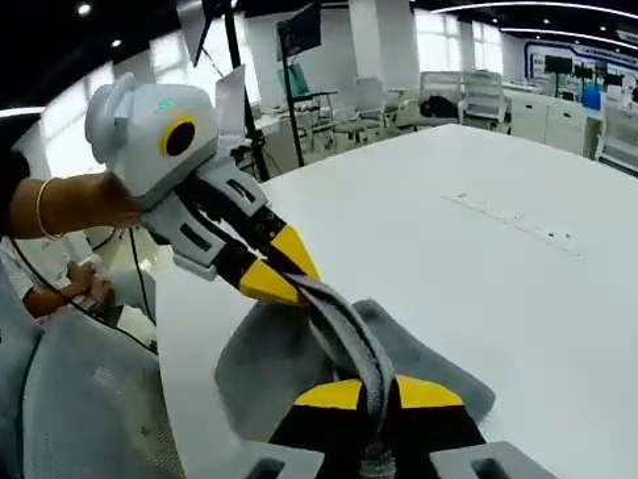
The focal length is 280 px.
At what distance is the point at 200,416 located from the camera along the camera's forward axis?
0.245 metres

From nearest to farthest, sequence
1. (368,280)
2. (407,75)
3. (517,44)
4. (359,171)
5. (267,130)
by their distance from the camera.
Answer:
(368,280) < (359,171) < (267,130) < (407,75) < (517,44)

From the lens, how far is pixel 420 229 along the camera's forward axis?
0.434 m

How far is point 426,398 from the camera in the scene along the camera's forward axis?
0.079 meters

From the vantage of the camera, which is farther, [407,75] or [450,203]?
[407,75]

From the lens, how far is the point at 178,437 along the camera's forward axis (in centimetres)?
22.3

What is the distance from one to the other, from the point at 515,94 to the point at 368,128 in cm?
171.6

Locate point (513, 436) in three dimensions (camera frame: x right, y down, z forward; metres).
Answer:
(0.155, 0.167, 0.148)

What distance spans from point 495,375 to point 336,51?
5.404m

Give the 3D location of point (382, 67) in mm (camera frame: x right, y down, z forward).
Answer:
(866, -2741, 3759)

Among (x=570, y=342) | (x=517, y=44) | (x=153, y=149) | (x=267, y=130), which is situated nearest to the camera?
(x=153, y=149)

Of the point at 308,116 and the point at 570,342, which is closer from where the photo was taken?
the point at 570,342

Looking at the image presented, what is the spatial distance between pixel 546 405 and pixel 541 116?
8.964ft

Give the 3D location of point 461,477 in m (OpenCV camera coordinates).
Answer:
(0.027, 0.051, 0.037)

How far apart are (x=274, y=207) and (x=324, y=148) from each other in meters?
2.921

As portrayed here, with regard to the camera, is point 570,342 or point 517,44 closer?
point 570,342

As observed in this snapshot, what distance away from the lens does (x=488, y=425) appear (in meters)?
0.167

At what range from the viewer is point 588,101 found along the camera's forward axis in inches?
65.42

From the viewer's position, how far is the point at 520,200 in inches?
17.26

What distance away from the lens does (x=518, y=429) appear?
15.0 centimetres

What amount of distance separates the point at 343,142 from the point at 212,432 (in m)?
3.511

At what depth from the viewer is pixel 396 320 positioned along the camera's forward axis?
0.296m

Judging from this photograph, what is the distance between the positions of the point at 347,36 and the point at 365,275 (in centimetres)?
541.3
